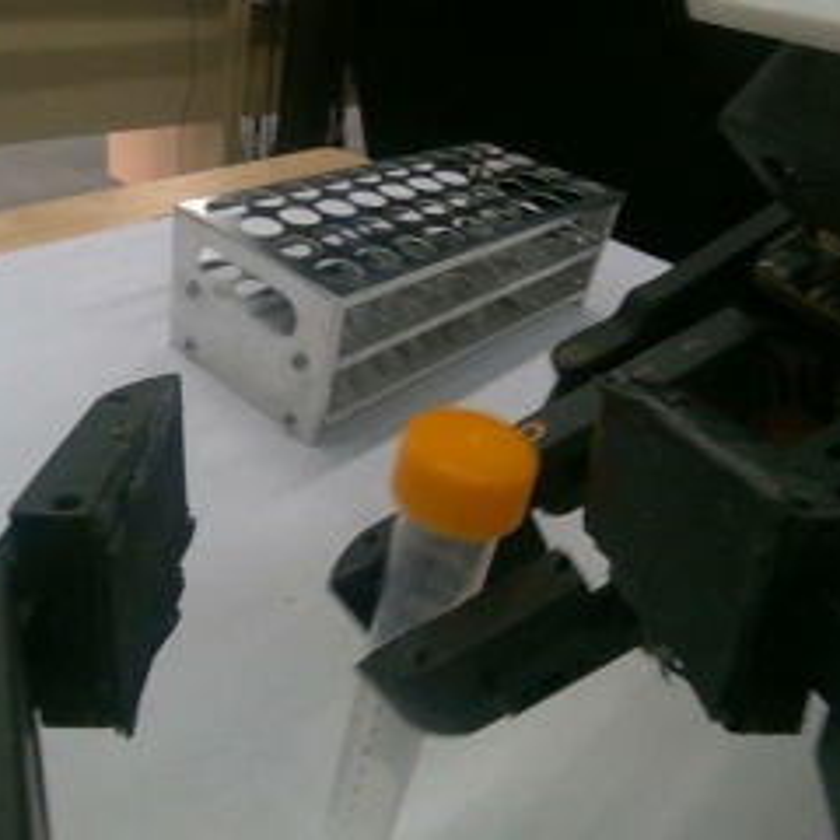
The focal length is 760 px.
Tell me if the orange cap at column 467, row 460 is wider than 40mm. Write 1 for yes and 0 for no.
0
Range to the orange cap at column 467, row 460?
It's about 4.7in away.
